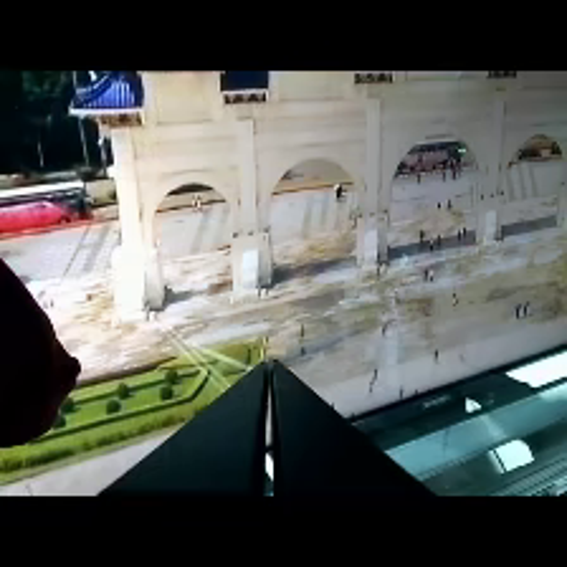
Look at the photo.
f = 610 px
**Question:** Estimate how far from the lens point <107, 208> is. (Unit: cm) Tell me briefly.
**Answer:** 32.0 centimetres or so.

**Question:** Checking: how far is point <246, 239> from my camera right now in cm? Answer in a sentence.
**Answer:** The depth is 36.5 centimetres.

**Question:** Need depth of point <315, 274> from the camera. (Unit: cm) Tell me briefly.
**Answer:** 39.7 centimetres or so.

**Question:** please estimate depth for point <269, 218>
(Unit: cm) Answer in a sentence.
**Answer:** I'd say 36.8 centimetres.

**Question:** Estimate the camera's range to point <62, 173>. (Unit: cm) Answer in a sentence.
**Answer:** Point <62, 173> sits about 30.4 centimetres away.

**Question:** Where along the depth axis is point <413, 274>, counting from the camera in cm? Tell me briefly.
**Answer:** Roughly 43.8 centimetres from the viewpoint.

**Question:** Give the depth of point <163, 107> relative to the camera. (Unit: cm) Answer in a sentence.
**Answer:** The depth is 31.7 centimetres.

